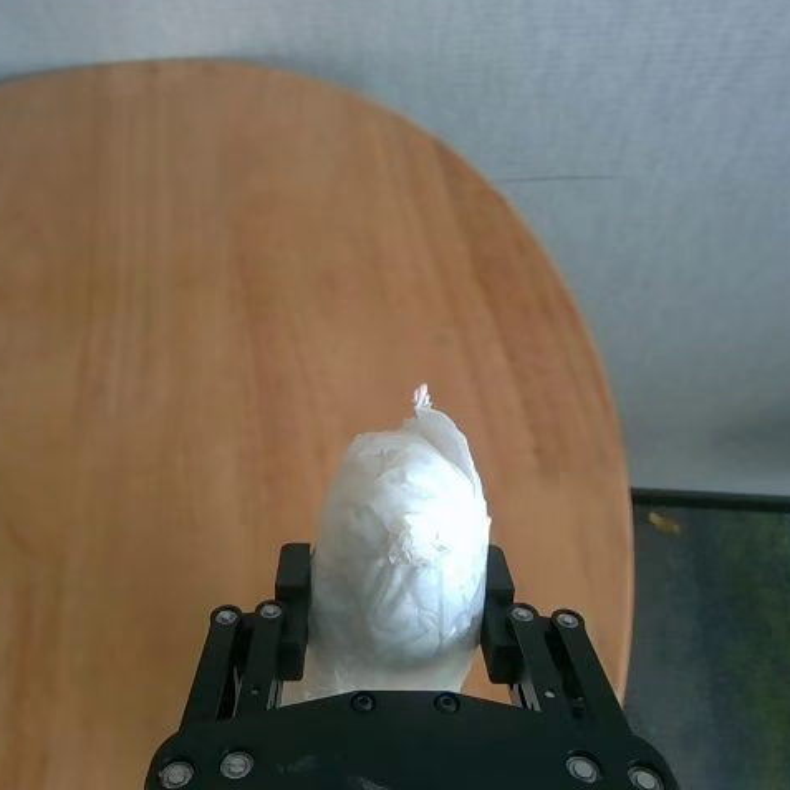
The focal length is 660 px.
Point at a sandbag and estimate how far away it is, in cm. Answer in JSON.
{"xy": [401, 532], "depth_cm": 12.9}
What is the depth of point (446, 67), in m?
0.42
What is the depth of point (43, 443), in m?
0.30
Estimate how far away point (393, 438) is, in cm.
15.2
